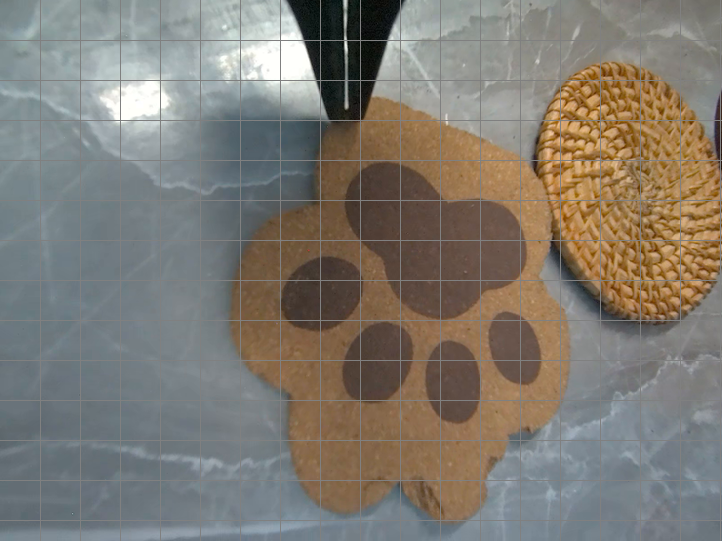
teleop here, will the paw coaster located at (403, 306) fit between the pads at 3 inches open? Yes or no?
No.
